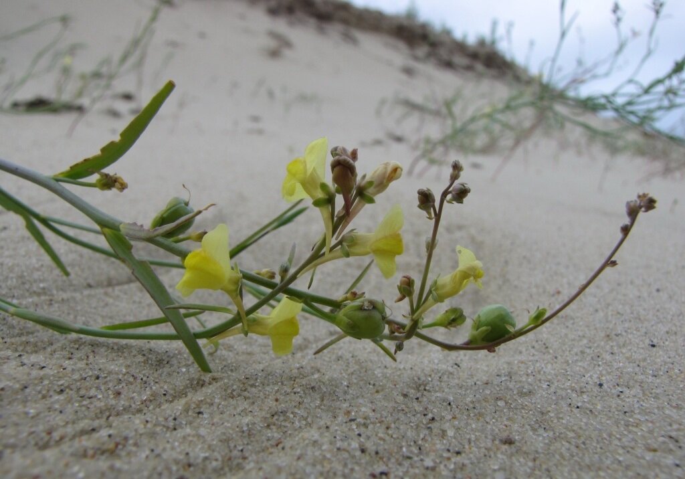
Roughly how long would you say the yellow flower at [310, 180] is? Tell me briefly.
Approximately 16 millimetres.

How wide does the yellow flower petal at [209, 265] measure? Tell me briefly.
Best guess: 8 millimetres.

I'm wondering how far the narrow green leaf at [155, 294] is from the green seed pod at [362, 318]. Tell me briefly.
Straight line: 32 millimetres.

